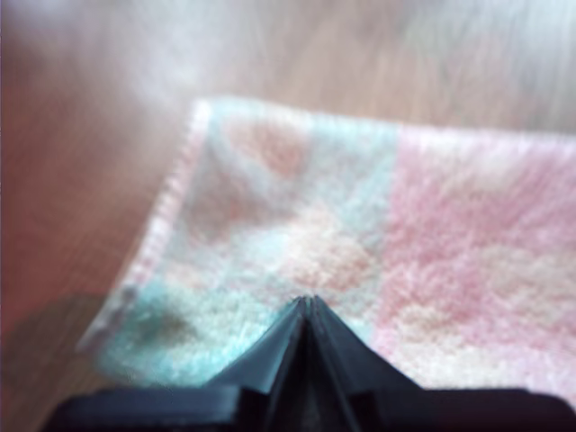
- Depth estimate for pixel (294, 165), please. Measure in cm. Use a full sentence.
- From the lens, pixel (294, 165) is about 16.9 centimeters away.
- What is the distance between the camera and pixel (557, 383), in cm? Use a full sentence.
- Seen from the camera, pixel (557, 383) lies at a depth of 13.1 centimeters.
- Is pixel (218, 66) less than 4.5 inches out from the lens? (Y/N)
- N
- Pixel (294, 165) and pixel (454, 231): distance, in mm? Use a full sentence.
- Pixel (294, 165) and pixel (454, 231) are 68 millimeters apart.
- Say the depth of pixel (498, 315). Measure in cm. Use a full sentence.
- The estimated depth of pixel (498, 315) from the camera is 13.9 centimeters.
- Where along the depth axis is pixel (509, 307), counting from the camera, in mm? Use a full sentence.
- The distance between the lens and pixel (509, 307) is 141 millimeters.
